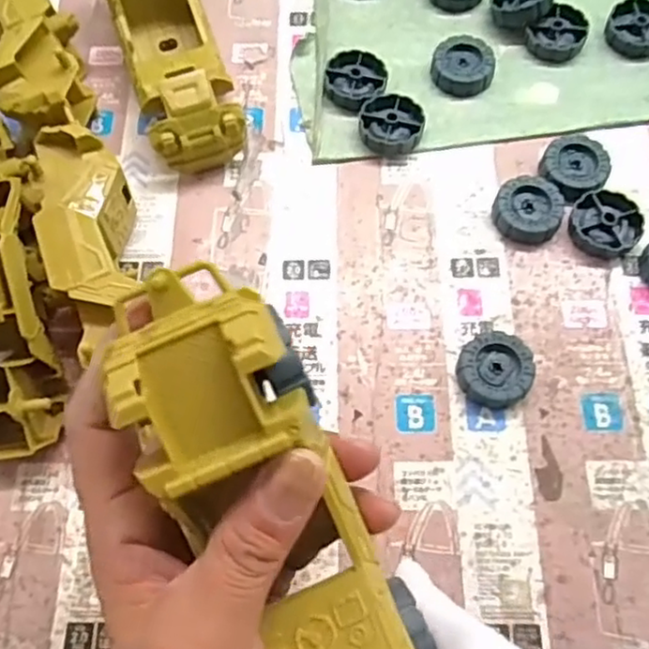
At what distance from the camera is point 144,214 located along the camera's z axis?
15.95 inches

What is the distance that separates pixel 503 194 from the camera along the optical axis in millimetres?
391

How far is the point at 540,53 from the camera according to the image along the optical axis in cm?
43.5

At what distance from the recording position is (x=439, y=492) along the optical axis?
33.6cm

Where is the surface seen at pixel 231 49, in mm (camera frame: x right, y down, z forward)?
(-62, -183, 451)

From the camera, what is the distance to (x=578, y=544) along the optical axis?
0.33m

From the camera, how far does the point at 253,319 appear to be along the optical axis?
199 mm

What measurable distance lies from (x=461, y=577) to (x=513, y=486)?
5.1cm

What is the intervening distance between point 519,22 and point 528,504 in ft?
0.99

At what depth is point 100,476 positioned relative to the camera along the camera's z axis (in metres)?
0.23

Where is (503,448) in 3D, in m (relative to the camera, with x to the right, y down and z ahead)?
(0.090, 0.063, 0.344)

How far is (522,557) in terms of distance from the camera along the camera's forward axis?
0.32 metres

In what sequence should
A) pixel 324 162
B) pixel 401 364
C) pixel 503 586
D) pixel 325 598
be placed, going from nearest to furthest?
pixel 325 598, pixel 503 586, pixel 401 364, pixel 324 162

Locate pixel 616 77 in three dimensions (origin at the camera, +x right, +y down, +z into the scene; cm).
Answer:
(18.5, -15.7, 43.2)

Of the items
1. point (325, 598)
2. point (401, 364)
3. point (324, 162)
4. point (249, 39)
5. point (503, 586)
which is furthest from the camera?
point (249, 39)

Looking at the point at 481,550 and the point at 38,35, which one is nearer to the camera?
the point at 481,550

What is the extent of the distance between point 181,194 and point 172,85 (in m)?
0.06

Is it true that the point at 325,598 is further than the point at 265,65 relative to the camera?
No

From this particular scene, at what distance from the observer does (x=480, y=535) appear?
32.8 centimetres

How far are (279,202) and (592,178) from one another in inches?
7.17

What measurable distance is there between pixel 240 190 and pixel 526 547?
0.25 metres

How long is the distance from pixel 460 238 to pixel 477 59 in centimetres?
12.3

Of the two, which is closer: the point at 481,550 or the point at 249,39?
the point at 481,550
